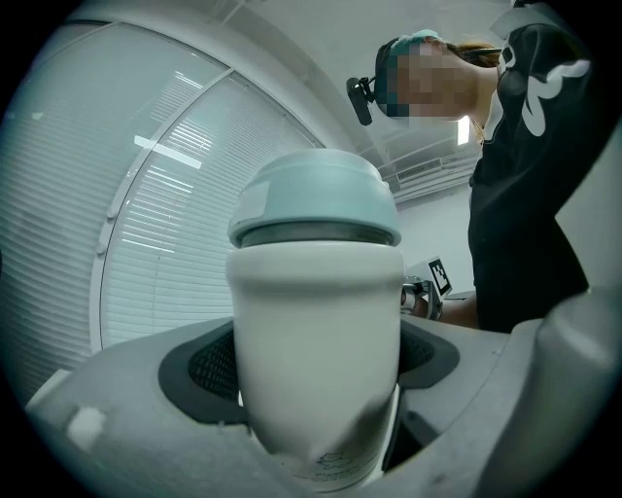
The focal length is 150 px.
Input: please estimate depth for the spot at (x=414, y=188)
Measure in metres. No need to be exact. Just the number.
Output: 2.3
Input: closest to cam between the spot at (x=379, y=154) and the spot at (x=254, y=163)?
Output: spot at (x=254, y=163)
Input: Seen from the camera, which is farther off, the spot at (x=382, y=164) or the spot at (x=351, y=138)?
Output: spot at (x=382, y=164)
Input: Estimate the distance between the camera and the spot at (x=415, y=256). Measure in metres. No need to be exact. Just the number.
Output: 2.4
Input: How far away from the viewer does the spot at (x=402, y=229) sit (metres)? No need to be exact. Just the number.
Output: 2.7
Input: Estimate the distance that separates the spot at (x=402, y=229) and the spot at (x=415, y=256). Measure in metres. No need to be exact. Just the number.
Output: 0.6
